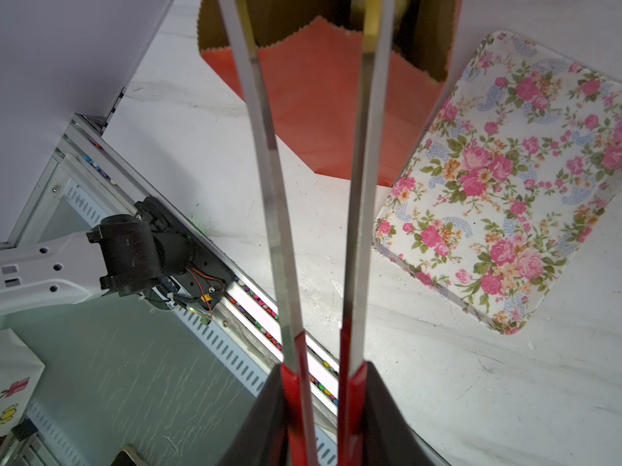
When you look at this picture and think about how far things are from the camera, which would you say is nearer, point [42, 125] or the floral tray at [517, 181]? the floral tray at [517, 181]
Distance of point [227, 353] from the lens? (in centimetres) 43 cm
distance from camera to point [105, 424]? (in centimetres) 49 cm
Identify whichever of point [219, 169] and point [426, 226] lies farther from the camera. point [219, 169]
